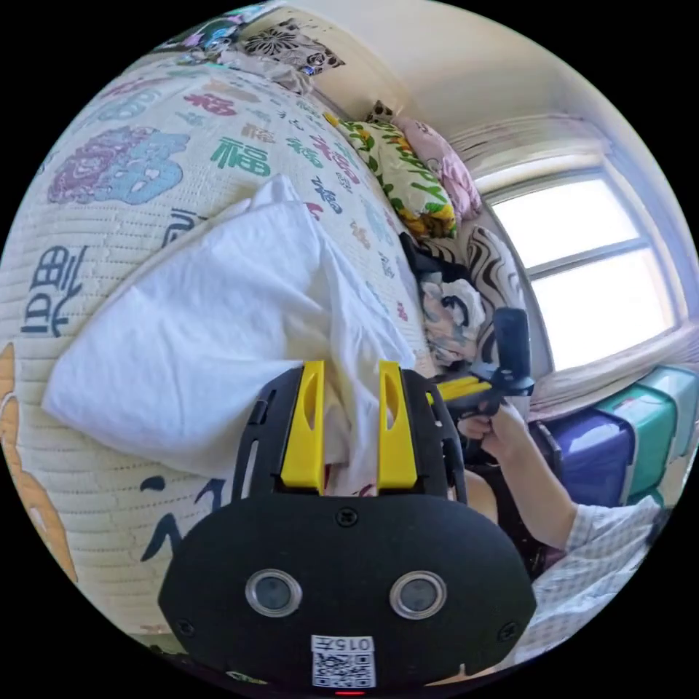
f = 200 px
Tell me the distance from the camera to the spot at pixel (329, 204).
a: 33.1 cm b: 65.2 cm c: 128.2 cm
a
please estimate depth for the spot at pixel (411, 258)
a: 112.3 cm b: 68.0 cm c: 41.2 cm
b
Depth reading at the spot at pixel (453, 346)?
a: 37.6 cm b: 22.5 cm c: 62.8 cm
c
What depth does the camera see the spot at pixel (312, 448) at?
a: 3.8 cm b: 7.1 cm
b
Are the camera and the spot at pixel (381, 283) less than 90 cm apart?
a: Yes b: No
a
